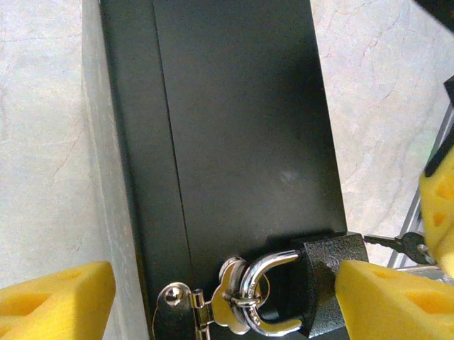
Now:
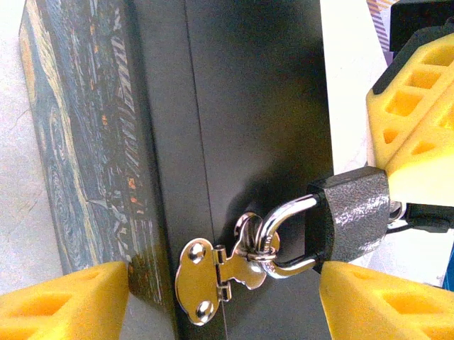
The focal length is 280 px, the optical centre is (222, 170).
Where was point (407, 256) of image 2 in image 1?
out of view
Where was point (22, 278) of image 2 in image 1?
hidden
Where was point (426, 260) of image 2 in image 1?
out of view
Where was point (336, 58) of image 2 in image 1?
[372, 23]
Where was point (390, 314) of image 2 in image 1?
on the gripper
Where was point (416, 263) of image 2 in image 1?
out of view
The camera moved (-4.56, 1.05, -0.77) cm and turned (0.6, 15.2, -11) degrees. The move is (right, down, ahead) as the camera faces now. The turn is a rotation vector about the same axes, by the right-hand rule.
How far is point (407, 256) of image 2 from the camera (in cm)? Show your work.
Same point in image 1: out of view, so can't triangulate
Depth ≈ 64.9 cm
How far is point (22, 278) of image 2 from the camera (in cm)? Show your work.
Same point in image 1: hidden, so can't triangulate
Depth ≈ 19.5 cm
